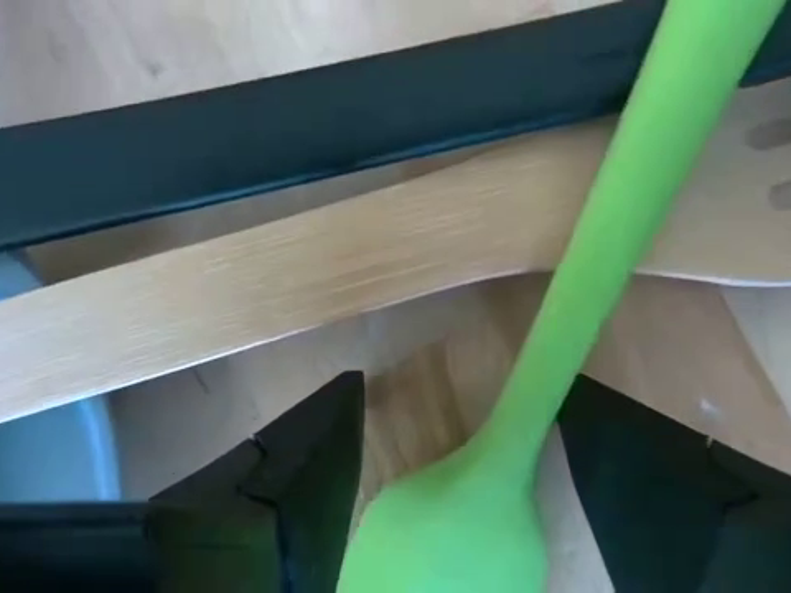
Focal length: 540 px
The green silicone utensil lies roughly 2.8 cm from the fingertips.
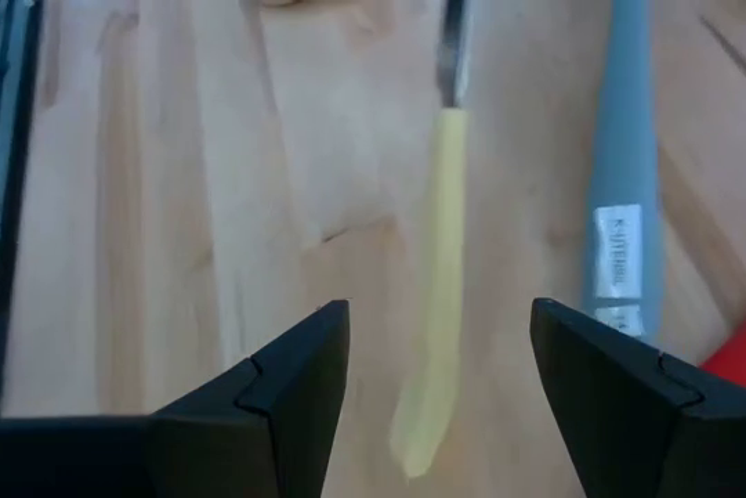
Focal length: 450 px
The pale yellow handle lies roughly 5.5 cm from the fingertips.
